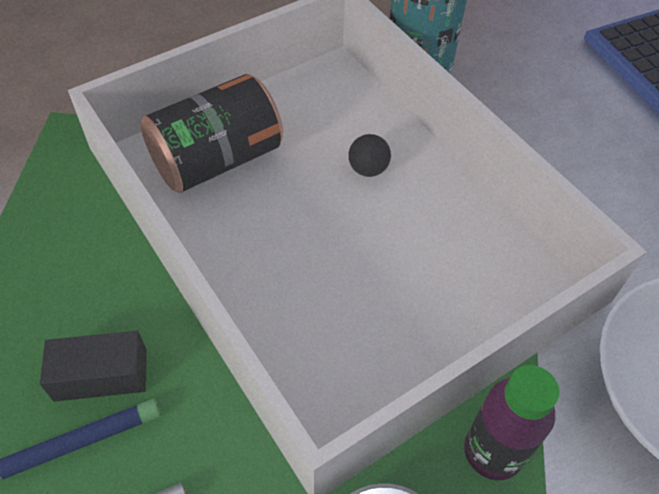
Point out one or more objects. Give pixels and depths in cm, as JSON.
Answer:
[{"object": "ball", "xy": [369, 155], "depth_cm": 62.8}, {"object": "can", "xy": [212, 132], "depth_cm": 59.9}, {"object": "bottle", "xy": [512, 422], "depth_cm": 43.1}, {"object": "box", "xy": [94, 365], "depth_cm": 50.8}]

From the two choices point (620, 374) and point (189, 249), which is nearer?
point (620, 374)

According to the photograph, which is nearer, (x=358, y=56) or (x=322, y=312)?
(x=322, y=312)

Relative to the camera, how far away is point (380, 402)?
530 millimetres

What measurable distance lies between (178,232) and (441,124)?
26.9 centimetres

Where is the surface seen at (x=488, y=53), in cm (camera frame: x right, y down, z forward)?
(17.5, -21.3, 76.8)

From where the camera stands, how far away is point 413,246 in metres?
0.61

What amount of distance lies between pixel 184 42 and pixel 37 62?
0.16 m

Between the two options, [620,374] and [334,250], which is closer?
[620,374]

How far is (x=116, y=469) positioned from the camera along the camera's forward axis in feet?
1.64

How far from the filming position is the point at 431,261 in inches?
23.81

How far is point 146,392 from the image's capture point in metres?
0.53

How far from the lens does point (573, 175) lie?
2.194 ft

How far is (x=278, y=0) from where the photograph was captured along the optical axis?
2.675 feet

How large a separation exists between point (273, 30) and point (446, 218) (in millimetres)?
256

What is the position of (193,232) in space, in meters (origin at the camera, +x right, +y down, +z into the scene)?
(-0.121, -0.013, 0.617)

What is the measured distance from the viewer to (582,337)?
0.57m

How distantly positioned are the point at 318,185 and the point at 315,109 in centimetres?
10.1
